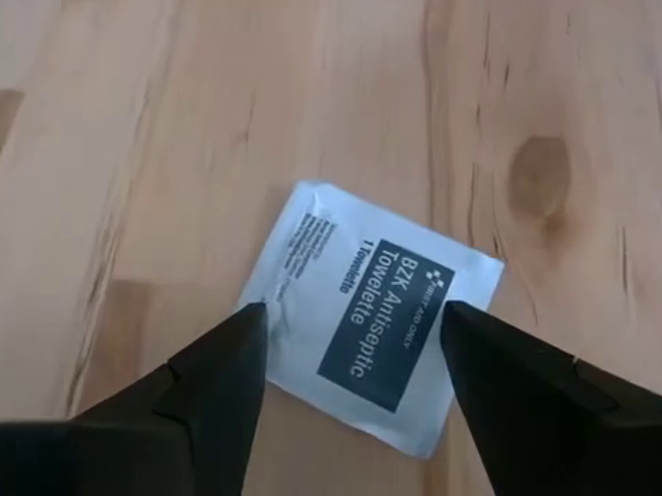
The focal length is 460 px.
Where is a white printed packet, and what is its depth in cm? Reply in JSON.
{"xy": [359, 274], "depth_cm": 11.3}
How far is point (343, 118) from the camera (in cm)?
13.0
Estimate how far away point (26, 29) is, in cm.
13.9
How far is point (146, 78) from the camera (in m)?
0.13
